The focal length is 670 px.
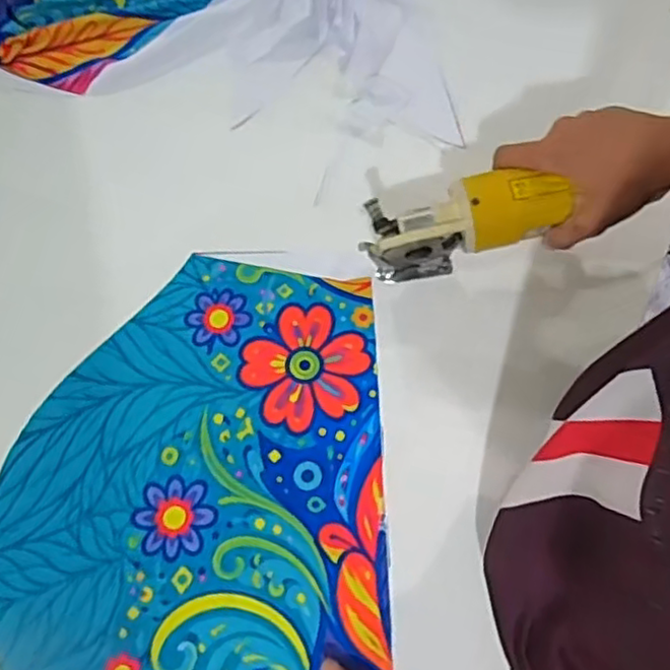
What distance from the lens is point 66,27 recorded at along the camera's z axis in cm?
64.6

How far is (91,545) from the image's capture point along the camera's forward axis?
1.716 ft

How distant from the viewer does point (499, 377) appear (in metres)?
0.552

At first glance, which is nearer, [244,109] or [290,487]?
[290,487]

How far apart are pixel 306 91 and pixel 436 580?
17.78 inches

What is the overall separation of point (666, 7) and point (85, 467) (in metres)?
0.694

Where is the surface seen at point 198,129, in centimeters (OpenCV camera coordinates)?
(-12.9, -19.5, 62.9)

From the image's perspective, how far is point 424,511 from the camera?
0.535m

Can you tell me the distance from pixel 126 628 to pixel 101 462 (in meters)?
0.121

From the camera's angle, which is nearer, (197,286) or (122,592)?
(122,592)

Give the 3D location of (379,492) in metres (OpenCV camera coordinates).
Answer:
(0.035, 0.123, 0.537)

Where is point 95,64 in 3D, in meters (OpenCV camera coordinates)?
(-0.234, -0.265, 0.649)

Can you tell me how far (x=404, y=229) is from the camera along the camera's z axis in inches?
20.44

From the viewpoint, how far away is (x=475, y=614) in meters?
0.515

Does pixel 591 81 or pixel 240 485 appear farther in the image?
pixel 591 81

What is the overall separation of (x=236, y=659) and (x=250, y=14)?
1.868 ft

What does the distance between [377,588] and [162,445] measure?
19.8cm

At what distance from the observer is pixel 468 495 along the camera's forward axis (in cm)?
53.8

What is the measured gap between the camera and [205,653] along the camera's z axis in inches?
19.79

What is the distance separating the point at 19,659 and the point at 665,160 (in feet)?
1.866

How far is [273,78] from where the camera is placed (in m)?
0.643
